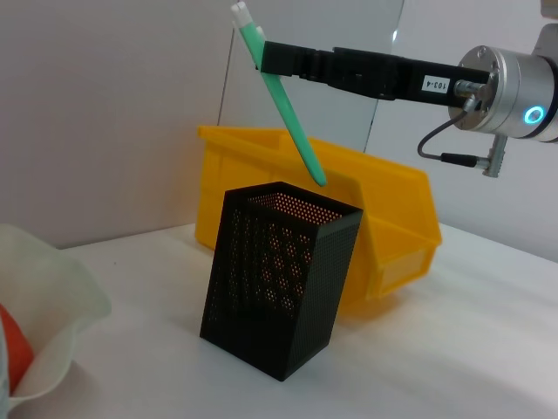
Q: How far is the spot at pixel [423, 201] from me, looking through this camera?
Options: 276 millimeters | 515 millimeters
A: 515 millimeters
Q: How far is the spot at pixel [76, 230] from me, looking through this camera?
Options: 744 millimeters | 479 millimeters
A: 479 millimeters
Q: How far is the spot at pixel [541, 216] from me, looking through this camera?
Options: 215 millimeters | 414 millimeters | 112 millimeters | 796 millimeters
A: 796 millimeters
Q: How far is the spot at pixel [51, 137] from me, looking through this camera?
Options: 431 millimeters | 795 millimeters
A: 431 millimeters
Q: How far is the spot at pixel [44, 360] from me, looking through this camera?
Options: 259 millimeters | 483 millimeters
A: 259 millimeters
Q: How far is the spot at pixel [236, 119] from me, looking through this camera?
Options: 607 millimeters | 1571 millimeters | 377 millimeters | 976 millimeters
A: 607 millimeters
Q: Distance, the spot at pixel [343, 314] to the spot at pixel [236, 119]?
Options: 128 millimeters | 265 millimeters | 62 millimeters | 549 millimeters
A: 265 millimeters
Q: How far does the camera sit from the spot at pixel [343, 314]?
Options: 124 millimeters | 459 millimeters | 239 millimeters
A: 459 millimeters
